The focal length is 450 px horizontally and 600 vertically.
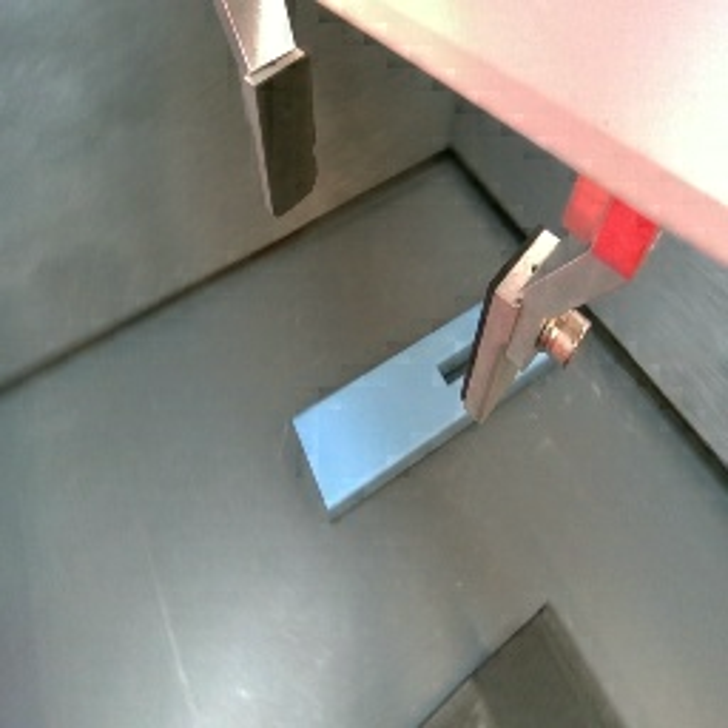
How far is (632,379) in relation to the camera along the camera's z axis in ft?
0.804

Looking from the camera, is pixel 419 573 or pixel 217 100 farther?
pixel 217 100

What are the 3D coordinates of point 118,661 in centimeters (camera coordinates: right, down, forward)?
(-10.0, 9.4, 18.5)

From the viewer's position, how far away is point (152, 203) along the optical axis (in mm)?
245

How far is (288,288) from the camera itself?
269 millimetres

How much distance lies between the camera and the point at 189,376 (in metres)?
0.243

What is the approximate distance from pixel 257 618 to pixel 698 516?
212mm

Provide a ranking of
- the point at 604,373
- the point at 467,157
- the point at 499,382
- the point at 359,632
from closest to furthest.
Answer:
the point at 499,382
the point at 359,632
the point at 604,373
the point at 467,157

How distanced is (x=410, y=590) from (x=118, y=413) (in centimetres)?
16.4

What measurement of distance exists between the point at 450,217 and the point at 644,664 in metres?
0.210

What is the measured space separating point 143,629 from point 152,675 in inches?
0.58

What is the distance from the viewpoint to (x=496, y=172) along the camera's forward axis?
0.953 feet

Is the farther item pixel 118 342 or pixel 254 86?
pixel 118 342

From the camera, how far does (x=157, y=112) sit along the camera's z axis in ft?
0.782

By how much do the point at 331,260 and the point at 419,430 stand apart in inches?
4.25

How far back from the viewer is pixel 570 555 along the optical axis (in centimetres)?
20.5

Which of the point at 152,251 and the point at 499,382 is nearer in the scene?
the point at 499,382

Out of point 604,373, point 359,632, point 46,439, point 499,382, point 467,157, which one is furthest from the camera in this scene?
point 467,157

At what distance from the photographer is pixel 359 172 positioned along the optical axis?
0.289 metres

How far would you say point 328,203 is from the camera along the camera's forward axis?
28.4 cm

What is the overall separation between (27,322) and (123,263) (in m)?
0.053

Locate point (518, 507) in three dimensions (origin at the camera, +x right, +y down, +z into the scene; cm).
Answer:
(7.9, 5.2, 21.4)

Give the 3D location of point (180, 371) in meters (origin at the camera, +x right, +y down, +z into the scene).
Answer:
(-0.096, 0.003, 0.244)
